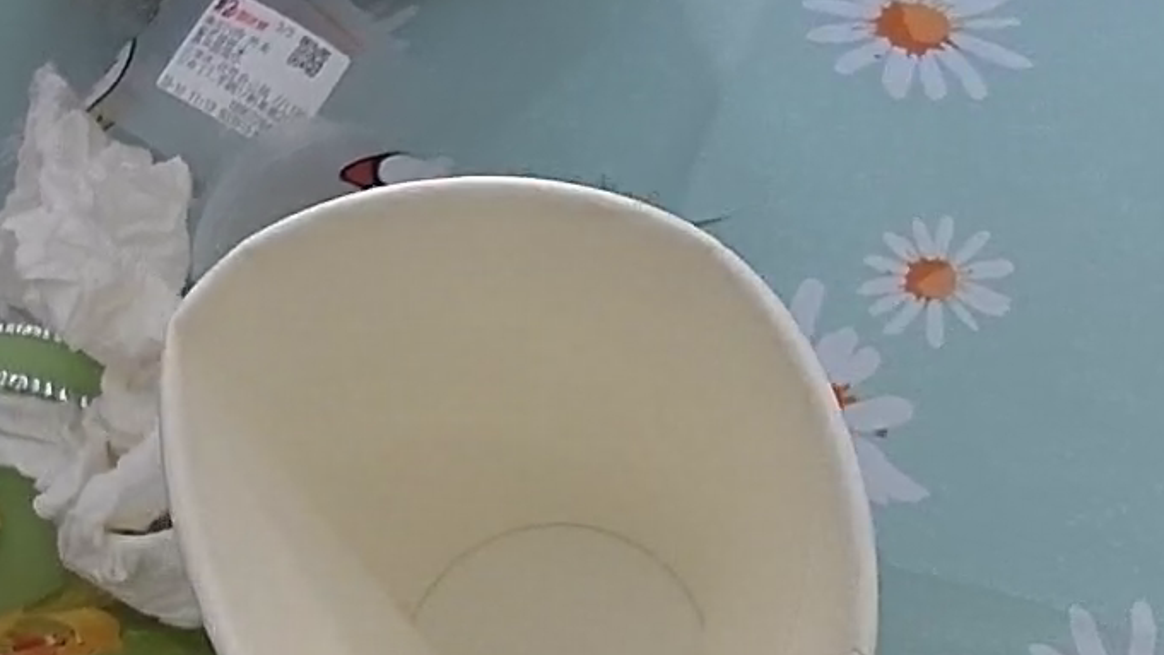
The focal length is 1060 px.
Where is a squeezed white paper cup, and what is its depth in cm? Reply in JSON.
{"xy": [515, 481], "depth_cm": 11.4}
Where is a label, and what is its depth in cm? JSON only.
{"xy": [248, 64], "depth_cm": 23.0}
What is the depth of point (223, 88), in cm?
22.9
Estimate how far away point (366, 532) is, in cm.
11.2
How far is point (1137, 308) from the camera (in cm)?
22.7
